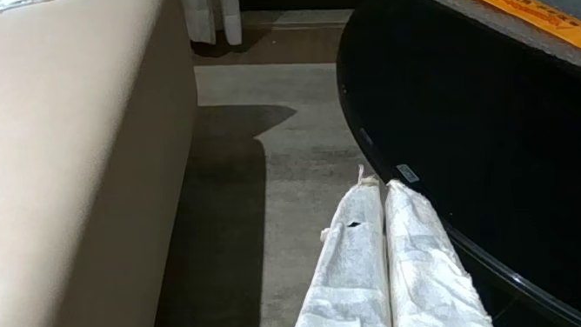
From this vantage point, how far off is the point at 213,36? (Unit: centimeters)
166.0 centimeters
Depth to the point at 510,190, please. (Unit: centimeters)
47.5 centimeters
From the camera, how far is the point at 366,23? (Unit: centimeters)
74.4 centimeters
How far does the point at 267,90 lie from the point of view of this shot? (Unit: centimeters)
144.4 centimeters
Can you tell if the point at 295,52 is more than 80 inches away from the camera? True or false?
False
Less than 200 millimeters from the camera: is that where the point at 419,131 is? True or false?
False
